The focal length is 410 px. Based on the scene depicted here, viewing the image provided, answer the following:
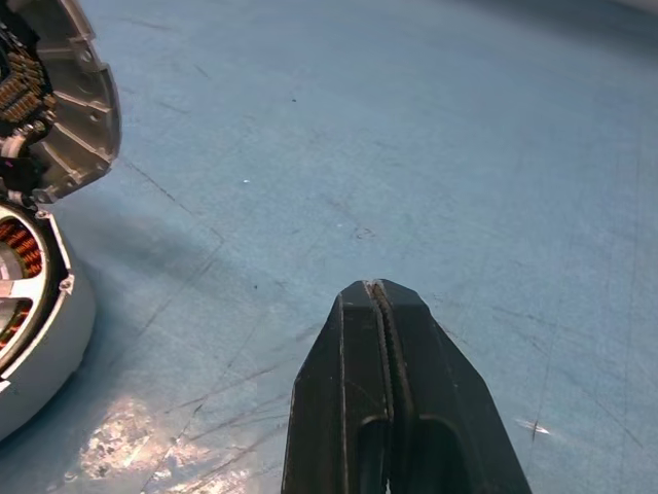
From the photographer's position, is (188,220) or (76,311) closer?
(76,311)

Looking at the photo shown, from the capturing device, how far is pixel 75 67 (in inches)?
4.42

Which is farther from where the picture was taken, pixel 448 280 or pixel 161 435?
pixel 448 280

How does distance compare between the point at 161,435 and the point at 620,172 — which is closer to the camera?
the point at 161,435

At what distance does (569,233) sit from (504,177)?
48 millimetres

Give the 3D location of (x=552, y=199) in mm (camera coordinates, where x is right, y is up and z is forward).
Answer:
(134, 29, 236)

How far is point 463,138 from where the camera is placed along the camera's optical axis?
10.17 inches

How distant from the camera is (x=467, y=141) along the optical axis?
0.257 m

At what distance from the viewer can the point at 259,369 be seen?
0.155 meters

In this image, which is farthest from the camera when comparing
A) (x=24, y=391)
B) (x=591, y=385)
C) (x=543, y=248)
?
(x=543, y=248)

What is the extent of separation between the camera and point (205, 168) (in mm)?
215

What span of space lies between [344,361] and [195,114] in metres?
0.213

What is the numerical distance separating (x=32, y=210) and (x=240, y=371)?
0.096 metres

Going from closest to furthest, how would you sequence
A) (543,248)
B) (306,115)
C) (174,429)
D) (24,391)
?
(24,391), (174,429), (543,248), (306,115)

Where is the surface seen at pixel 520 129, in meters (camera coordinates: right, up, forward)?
(0.133, 0.081, 0.273)

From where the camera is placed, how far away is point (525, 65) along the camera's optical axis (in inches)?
12.83

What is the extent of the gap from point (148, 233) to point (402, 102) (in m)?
0.184

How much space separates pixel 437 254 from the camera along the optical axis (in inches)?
7.89

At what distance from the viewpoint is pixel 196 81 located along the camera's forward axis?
258 millimetres

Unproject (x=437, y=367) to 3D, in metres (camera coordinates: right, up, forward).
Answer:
(0.019, -0.020, 0.067)

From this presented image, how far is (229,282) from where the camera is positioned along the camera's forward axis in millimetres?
176

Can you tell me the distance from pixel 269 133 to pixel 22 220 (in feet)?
0.443
